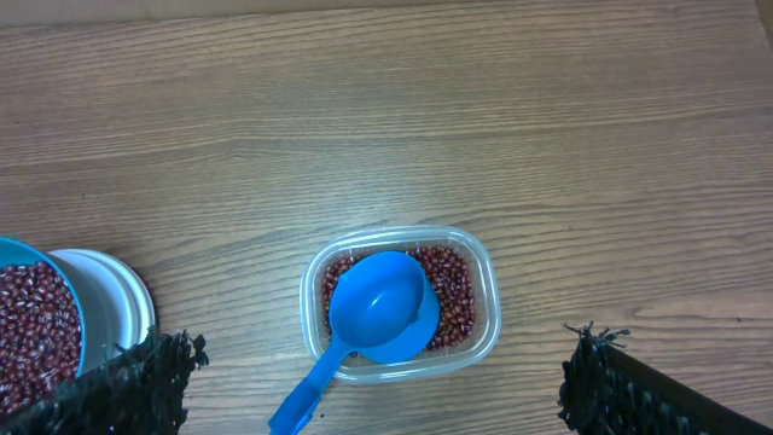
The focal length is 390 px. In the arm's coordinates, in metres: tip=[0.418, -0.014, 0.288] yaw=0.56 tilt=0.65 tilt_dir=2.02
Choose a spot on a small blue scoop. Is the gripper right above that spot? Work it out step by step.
Small blue scoop: pixel (384, 307)
Going straight down, the gripper lands at: (363, 320)
Offset right in the image ≈ 0.015 m
Offset up in the image ≈ 0.009 m
Image right, in the arm's axes = (cos(yaw), sin(yaw)) = (cos(0.56), sin(0.56)) = (0.847, 0.531)
Image up, in the arm's axes = (-sin(yaw), cos(yaw)) = (-0.531, 0.847)
Move = offset right × image right + offset up × image up = 0.015 × (0.847, 0.531) + 0.009 × (-0.531, 0.847) = (0.008, 0.016) m
Goal = tip + move = (0.418, -0.014) + (0.008, 0.016) = (0.426, 0.002) m
Distance to move = √(0.008² + 0.016²) = 0.018 m
Lined up (within 0.02 m)? 0.018 < 0.02, so yes
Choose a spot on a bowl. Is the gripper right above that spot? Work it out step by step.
Bowl: pixel (366, 242)
Going straight down, the gripper lands at: (363, 320)
Offset right in the image ≈ 0.002 m
Offset up in the image ≈ 0.061 m
Image right, in the arm's axes = (cos(yaw), sin(yaw)) = (cos(0.56), sin(0.56)) = (0.847, 0.531)
Image up, in the arm's axes = (-sin(yaw), cos(yaw)) = (-0.531, 0.847)
Move = offset right × image right + offset up × image up = 0.002 × (0.847, 0.531) + 0.061 × (-0.531, 0.847) = (-0.031, 0.053) m
Goal = tip + move = (0.418, -0.014) + (-0.031, 0.053) = (0.387, 0.039) m
Distance to move = √((-0.031)² + 0.053²) = 0.061 m
Lined up (within 0.02 m)? 0.061 ≥ 0.02, so no
